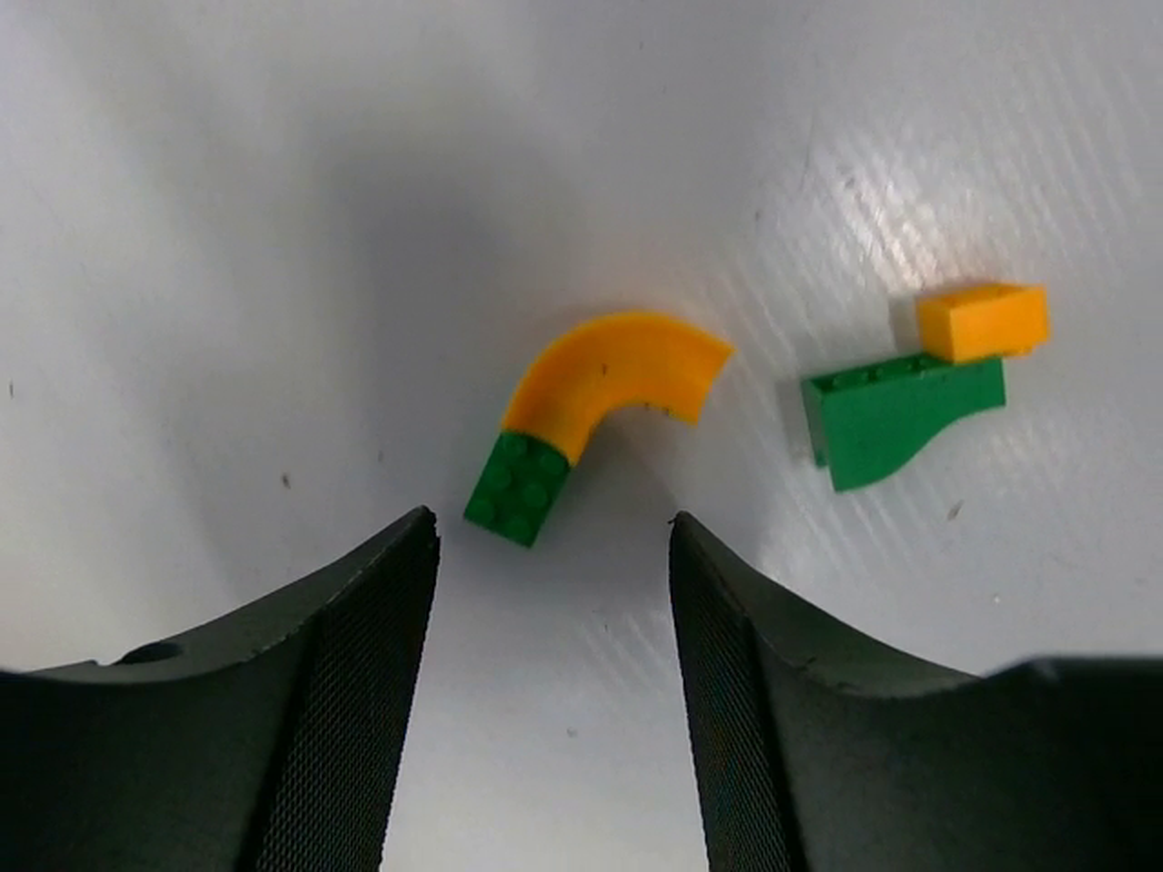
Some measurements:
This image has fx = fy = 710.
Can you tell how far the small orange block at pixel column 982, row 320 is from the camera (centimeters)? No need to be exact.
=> ~12 centimeters
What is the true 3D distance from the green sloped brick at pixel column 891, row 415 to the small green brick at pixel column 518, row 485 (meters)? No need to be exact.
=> ~0.07 meters
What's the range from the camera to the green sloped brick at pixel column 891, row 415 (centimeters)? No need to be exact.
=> ~13 centimeters
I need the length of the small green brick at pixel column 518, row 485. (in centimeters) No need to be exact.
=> ~2 centimeters
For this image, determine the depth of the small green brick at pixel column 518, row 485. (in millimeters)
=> ~143 millimeters
